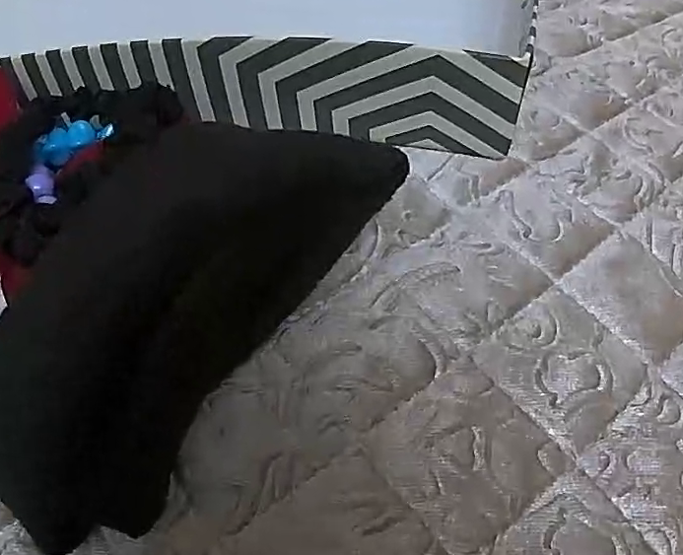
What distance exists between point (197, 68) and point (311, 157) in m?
0.068

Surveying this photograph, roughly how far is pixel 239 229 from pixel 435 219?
0.209 ft

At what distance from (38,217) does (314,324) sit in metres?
0.073

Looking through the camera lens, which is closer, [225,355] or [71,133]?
[225,355]

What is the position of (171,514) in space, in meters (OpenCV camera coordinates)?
(-0.034, 0.046, 0.111)

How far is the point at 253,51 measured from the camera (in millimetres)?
165

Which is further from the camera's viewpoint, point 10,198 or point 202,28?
point 202,28

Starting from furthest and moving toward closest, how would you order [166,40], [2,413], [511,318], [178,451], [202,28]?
[202,28], [166,40], [511,318], [178,451], [2,413]

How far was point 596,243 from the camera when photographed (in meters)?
0.158

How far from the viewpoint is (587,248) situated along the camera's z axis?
15.7 centimetres

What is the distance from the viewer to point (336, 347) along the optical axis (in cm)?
13.7

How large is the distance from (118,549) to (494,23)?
237mm

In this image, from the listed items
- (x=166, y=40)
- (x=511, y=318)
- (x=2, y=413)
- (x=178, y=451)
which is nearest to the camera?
(x=2, y=413)

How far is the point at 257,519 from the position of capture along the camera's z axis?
4.34 inches

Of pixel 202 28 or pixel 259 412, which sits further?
pixel 202 28

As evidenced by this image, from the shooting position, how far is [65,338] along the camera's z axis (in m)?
0.103

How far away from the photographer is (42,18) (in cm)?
28.5

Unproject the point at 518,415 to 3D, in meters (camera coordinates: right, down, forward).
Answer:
(0.038, 0.029, 0.123)

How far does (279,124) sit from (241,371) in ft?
0.285

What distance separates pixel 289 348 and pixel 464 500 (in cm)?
5.2

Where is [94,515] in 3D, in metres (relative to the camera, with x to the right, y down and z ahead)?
(-0.046, 0.041, 0.097)

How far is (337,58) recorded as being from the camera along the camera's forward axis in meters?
0.162

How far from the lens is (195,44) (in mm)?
165
